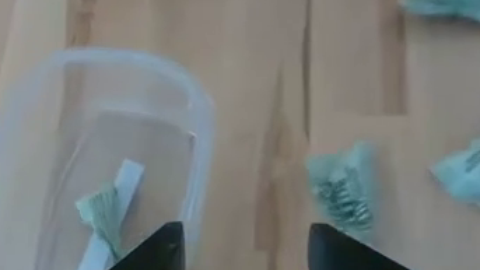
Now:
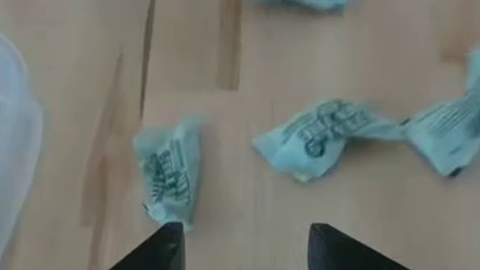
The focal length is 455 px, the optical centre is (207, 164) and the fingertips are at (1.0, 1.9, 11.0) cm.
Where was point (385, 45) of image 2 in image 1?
out of view
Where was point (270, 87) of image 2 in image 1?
[443, 110]
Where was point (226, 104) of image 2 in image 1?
[396, 129]
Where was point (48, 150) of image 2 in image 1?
[216, 175]
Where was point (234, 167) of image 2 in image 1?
[409, 194]
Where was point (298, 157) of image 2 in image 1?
out of view
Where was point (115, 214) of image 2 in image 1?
[289, 241]
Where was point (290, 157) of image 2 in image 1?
[475, 186]
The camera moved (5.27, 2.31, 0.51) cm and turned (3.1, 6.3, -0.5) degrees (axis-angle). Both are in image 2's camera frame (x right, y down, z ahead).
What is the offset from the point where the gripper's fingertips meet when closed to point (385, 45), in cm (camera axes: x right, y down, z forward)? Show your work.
In image 1: out of view, so can't triangulate
Estimated depth: about 20.3 cm
Right of the camera = (x - centre x) * depth / focal length = (385 - 207) * 20.3 / 455 = 7.9 cm
Down from the camera = (y - centre y) * depth / focal length = (45 - 164) * 20.3 / 455 = -5.3 cm
From the fingertips = (right, down, depth) - fingertips = (7.9, -5.3, 20.3) - (1.0, 1.9, 11.0) = (6.9, -7.2, 9.3) cm
Between the fingers? no
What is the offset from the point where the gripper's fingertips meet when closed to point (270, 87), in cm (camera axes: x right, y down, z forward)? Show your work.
In image 1: (443, 110)
Lens distortion: small
Without the rotation = (443, 110) rotated by (-3.1, -6.3, 0.5) degrees = (382, 139)
Shift in x = 382 - 270 = 112 px
Pixels from centre = 382 - 207 = 175 px
Depth = (focal length * move right - pixels from centre * move ahead) / shift = (455 * 5.27 - 175 * 0.51) / 112 = (2397.85 - 89.25) / 112 = 2308.6 / 112 = 20.6 cm
Right of the camera = (x - centre x) * depth / focal length = (270 - 207) * 20.6 / 455 = 2.9 cm
Down from the camera = (y - centre y) * depth / focal length = (87 - 164) * 20.6 / 455 = -3.5 cm
From the fingertips = (right, down, depth) - fingertips = (2.9, -3.5, 20.6) - (1.0, 1.9, 11.0) = (1.9, -5.4, 9.6) cm
Between the fingers? no
